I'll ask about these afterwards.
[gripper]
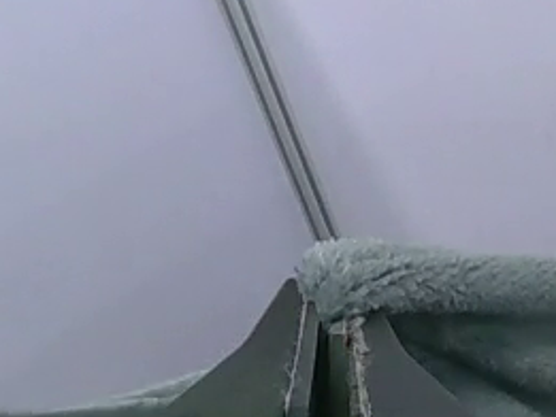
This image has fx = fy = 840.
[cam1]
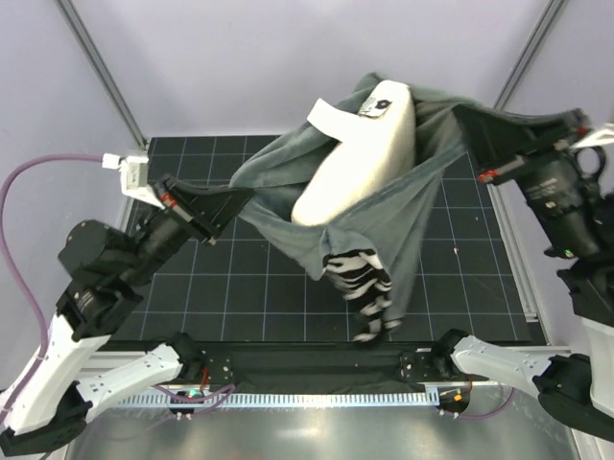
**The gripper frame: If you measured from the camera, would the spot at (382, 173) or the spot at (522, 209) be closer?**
The spot at (522, 209).

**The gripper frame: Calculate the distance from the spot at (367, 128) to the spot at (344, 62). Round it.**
9 centimetres.

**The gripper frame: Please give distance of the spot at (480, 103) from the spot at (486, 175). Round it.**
9 centimetres.

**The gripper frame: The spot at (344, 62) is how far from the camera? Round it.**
102 centimetres.

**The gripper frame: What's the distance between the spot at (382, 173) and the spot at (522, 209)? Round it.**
20 centimetres.

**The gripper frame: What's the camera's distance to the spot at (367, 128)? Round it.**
104 centimetres.

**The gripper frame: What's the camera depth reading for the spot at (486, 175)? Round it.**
94 centimetres.

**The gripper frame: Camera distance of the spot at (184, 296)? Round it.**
105 centimetres.

